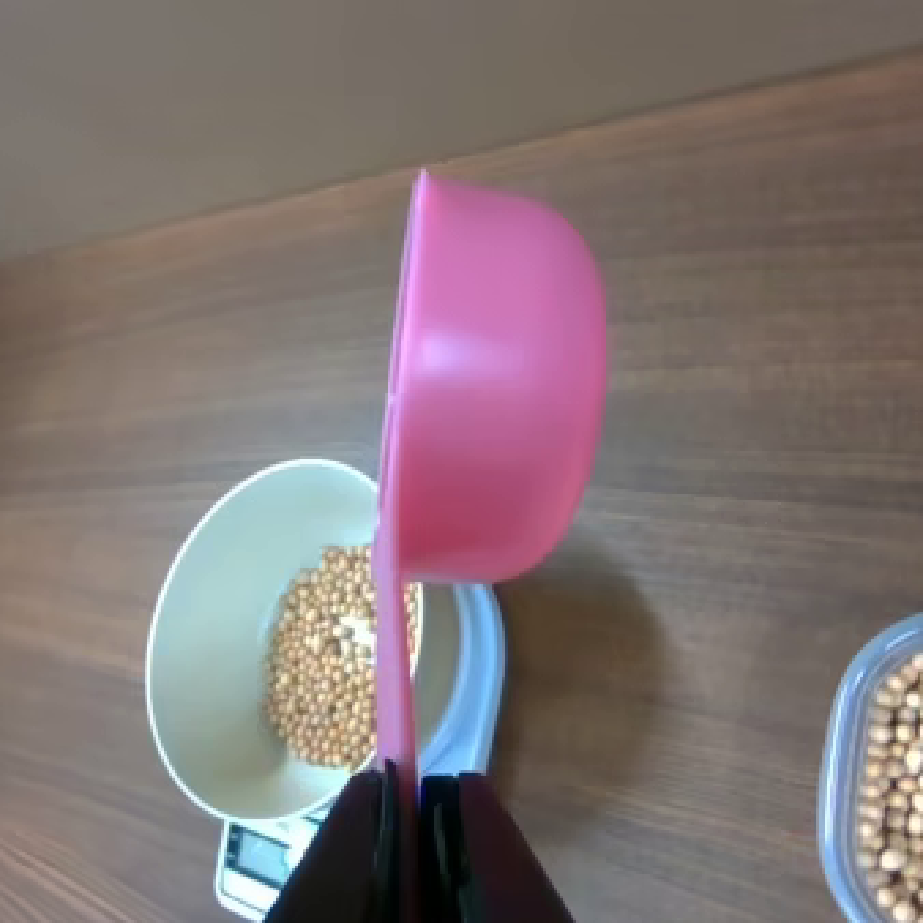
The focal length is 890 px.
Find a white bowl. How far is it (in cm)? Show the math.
Position in the image: (301, 506)
Opposite edges: (236, 821), (274, 465)
Apparent size = √((274 − 236)² + (821 − 465)²) = 358 px
Actual size ≈ 16.5 cm
Depth = focal length × actual size / apparent size = 890 × 16.5 / 358 = 41.0 cm
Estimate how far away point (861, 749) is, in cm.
28.3
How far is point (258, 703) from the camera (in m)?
0.467
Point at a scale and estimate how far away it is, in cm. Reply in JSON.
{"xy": [460, 681], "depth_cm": 41.4}
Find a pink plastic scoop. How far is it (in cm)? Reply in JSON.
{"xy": [501, 309], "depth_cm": 13.1}
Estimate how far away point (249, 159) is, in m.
0.650
